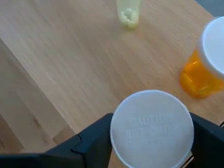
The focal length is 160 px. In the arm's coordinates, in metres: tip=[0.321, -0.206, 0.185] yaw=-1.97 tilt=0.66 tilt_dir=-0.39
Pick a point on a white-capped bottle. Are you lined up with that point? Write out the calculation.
White-capped bottle: pixel (151, 130)
Where the gripper would land if lowered vertically: (152, 119)
Error right in the image: about -0.003 m
Error up in the image: about -0.009 m
Image right, in the arm's axes = (cos(yaw), sin(yaw)) = (cos(-1.97), sin(-1.97)) = (-0.389, -0.921)
Image up, in the arm's axes = (-sin(yaw), cos(yaw)) = (0.921, -0.389)
Move = error right * image right + error up * image up = -0.003 * (-0.389, -0.921) + (-0.009) * (0.921, -0.389) = (-0.007, 0.006) m
Goal = tip + move = (0.321, -0.206) + (-0.007, 0.006) = (0.314, -0.200) m
Length of the move = sqrt((-0.007)^2 + 0.006^2) = 0.009 m
Lined up (within 0.02 m)? 0.009 < 0.02, so yes
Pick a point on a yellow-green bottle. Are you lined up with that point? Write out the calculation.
Yellow-green bottle: pixel (129, 12)
Where the gripper would land if lowered vertically: (152, 119)
Error right in the image: about -0.019 m
Error up in the image: about 0.111 m
Image right, in the arm's axes = (cos(yaw), sin(yaw)) = (cos(-1.97), sin(-1.97)) = (-0.389, -0.921)
Image up, in the arm's axes = (-sin(yaw), cos(yaw)) = (0.921, -0.389)
Move = error right * image right + error up * image up = -0.019 * (-0.389, -0.921) + 0.111 * (0.921, -0.389) = (0.110, -0.026) m
Goal = tip + move = (0.321, -0.206) + (0.110, -0.026) = (0.431, -0.232) m
Length of the move = sqrt(0.110^2 + (-0.026)^2) = 0.113 m
Lined up (within 0.02 m)? 0.113 >= 0.02, so no
